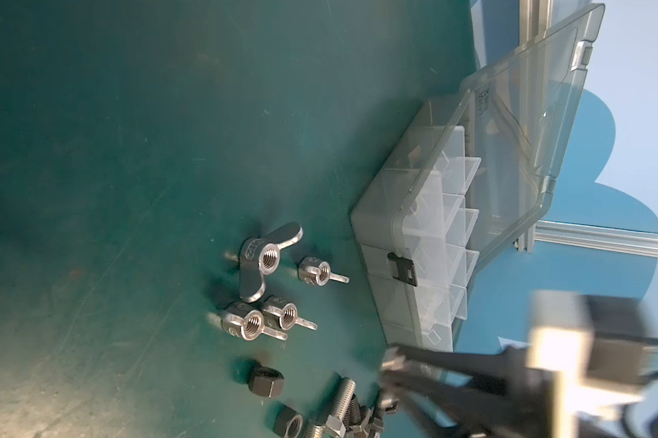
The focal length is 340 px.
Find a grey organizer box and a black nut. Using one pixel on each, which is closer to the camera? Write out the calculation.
Grey organizer box: at (460, 192), depth ≈ 34.3 cm
Black nut: at (266, 381), depth ≈ 21.5 cm
Comparison: 21.5 < 34.3
Answer: black nut
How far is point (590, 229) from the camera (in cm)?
77.7
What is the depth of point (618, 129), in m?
0.539
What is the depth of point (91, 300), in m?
0.138
